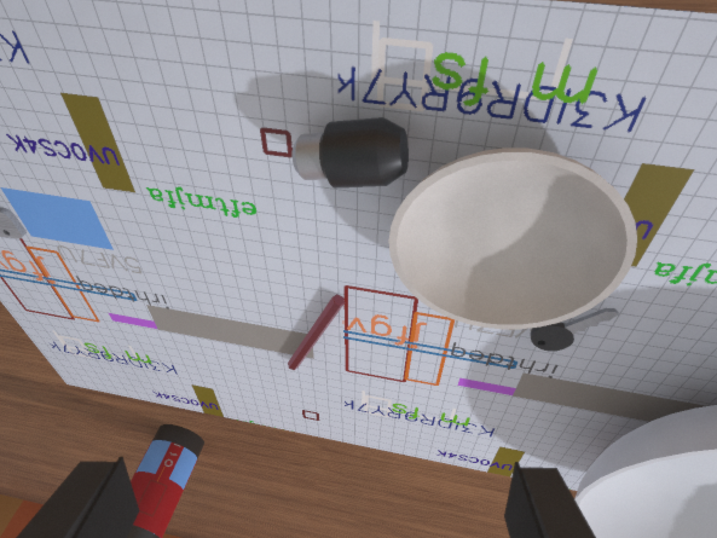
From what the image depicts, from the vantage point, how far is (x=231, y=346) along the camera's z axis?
1.024 ft

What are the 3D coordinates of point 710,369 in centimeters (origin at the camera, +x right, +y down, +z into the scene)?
(17.0, 4.9, 23.4)

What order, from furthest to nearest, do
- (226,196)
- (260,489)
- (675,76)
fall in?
(260,489), (226,196), (675,76)

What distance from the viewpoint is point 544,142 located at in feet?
0.563

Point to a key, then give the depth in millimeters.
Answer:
[567,330], 232 millimeters

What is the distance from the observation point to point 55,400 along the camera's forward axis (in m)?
0.444

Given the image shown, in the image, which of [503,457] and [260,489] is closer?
[503,457]

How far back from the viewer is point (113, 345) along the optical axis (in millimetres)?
345

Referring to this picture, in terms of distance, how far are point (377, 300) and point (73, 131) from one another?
159mm

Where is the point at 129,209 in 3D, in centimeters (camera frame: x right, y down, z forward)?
(-11.3, -2.9, 24.2)

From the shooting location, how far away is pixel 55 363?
386mm

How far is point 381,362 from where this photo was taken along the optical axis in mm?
289

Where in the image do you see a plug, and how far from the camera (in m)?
(353,154), 0.166 m

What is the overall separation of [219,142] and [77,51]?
0.059 meters

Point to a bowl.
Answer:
[513, 238]

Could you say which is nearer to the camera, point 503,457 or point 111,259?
point 111,259

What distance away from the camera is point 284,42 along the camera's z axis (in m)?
0.167

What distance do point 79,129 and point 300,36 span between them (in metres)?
0.114

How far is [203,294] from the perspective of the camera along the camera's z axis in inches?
10.98

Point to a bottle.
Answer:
[158, 490]

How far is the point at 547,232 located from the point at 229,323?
189 mm
